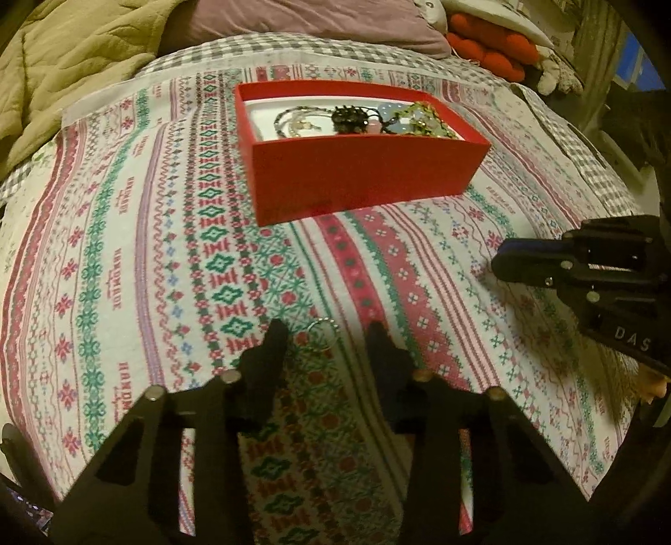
Operator: The surface at x=440, y=250 to the surface at x=305, y=362, how far in millimetres? Just the number.
Robot: 109
Operator: Of the two, the surface at x=239, y=183 and the surface at x=355, y=287, which one is farther back?
Robot: surface at x=239, y=183
Operator: Pick the nearer of the surface at x=412, y=256 and the surface at x=305, y=362.
Robot: surface at x=305, y=362
Operator: Need to know if the surface at x=178, y=99 is further from the camera than the surface at x=440, y=250.
Robot: yes
